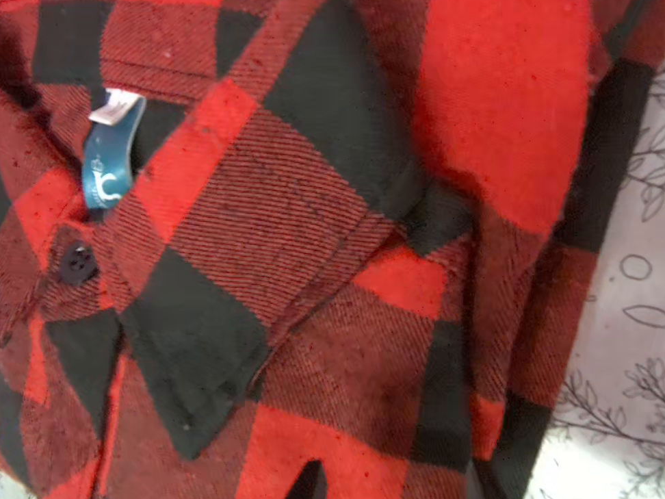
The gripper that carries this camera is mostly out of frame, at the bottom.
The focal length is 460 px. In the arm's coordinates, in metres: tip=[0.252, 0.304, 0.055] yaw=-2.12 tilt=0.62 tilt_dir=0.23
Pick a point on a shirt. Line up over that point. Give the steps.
Shirt: pixel (383, 18)
Where the gripper would land: (415, 460)
Error right in the image ≈ -0.007 m
Error up in the image ≈ 0.093 m
Image right, in the arm's axes = (cos(yaw), sin(yaw)) = (cos(-2.12), sin(-2.12)) = (-0.522, -0.853)
Image up, in the arm's axes = (-sin(yaw), cos(yaw)) = (0.853, -0.522)
Move = error right × image right + error up × image up = -0.007 × (-0.522, -0.853) + 0.093 × (0.853, -0.522) = (0.083, -0.043) m
New position = tip + move = (0.252, 0.304) + (0.083, -0.043) = (0.335, 0.261) m
Distance to move = √(0.083² + (-0.043)²) = 0.093 m
Lined up already (within 0.02 m)? 0.093 ≥ 0.02, so no
